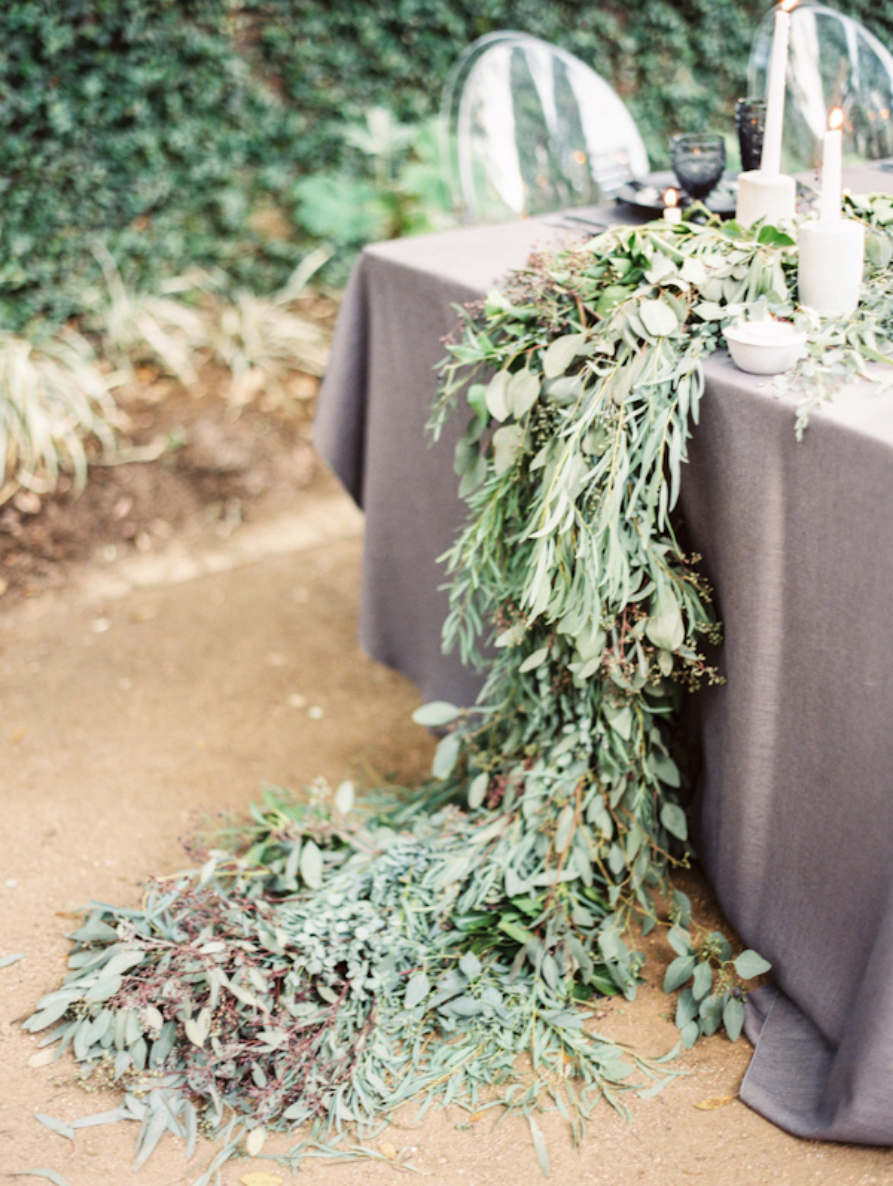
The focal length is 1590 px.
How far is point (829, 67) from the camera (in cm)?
263.4
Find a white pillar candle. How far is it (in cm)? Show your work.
Position in the image: (832, 167)
Edge pixels: (829, 220), (835, 107)
Apparent size = √((835 - 829)² + (220 - 107)²) = 113 px
Real size ≈ 11.2 cm
Distance from the camera = focal length × real size / apparent size = 1590 × 11.2 / 113 = 157.6 cm
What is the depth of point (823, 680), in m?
1.603
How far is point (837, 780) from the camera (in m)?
1.623
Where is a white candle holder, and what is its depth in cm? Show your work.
Position in the image: (831, 265)
Edge pixels: (828, 316), (834, 219)
Apparent size = √((834 - 828)² + (316 - 219)²) = 97 px
Real size ≈ 9.7 cm
Distance from the camera = focal length × real size / apparent size = 1590 × 9.7 / 97 = 159.0 cm
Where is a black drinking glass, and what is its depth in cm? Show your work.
Position in the image: (750, 130)
Edge pixels: (750, 98), (750, 168)
Apparent size = 168 - 98 = 70 px
Real size ≈ 9.0 cm
Distance from the camera = focal length × real size / apparent size = 1590 × 9.0 / 70 = 204.4 cm
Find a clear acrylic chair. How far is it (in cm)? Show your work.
Position in the image: (533, 131)
Edge pixels: (442, 97), (645, 173)
Apparent size = √((645 - 442)² + (173 - 97)²) = 217 px
Real size ≈ 38.5 cm
Distance from the camera = focal length × real size / apparent size = 1590 × 38.5 / 217 = 282.1 cm
